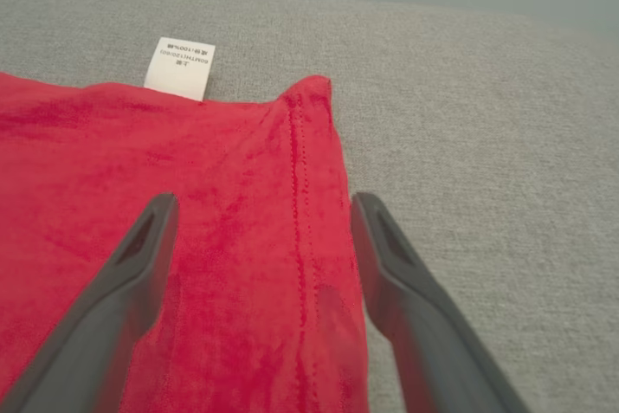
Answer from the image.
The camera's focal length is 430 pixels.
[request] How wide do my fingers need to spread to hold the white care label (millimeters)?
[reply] ~25 millimeters.
